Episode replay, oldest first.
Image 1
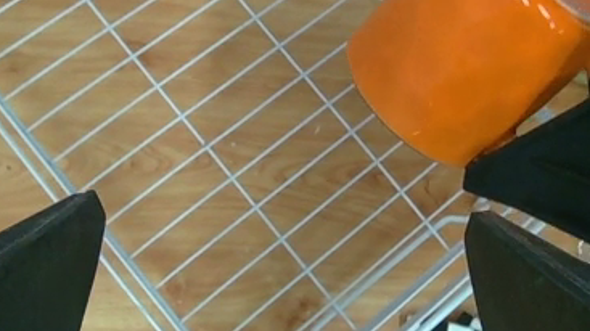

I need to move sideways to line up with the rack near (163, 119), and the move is 9.5 cm left.
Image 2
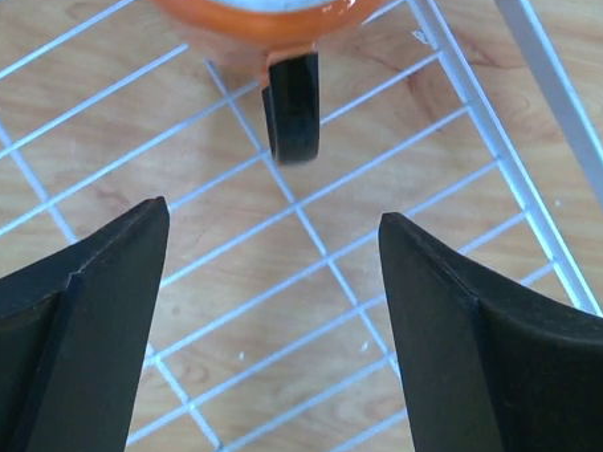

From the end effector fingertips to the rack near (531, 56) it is 9.2 cm.
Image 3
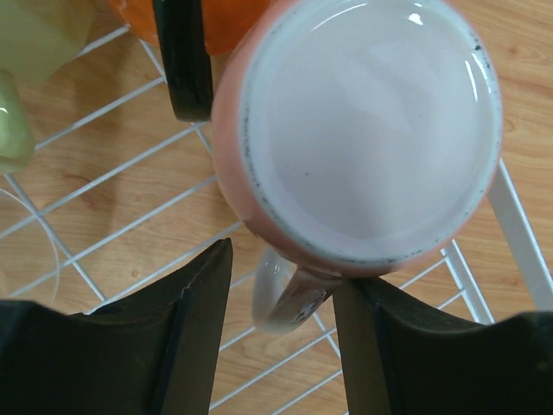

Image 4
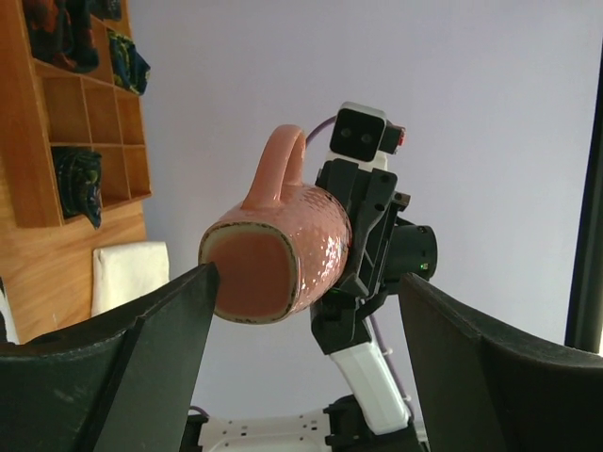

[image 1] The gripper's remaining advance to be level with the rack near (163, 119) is 22.8 cm.
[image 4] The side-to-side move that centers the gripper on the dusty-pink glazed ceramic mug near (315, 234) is 0.4 cm right.
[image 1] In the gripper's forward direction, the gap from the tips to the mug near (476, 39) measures 11.1 cm.
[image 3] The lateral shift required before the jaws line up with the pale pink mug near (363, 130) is 2.1 cm right.
